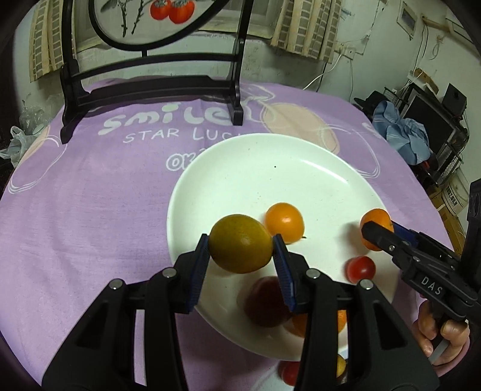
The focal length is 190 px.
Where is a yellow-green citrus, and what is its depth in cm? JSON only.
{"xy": [240, 244], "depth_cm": 9.8}
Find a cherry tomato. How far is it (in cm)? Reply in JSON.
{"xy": [360, 268], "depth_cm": 13.5}
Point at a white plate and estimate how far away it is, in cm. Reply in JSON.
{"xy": [240, 168], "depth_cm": 21.6}
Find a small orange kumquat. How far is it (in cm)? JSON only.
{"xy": [285, 222], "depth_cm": 15.0}
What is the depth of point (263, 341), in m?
0.094
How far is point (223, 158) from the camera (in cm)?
20.4
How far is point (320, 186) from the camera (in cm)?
22.9
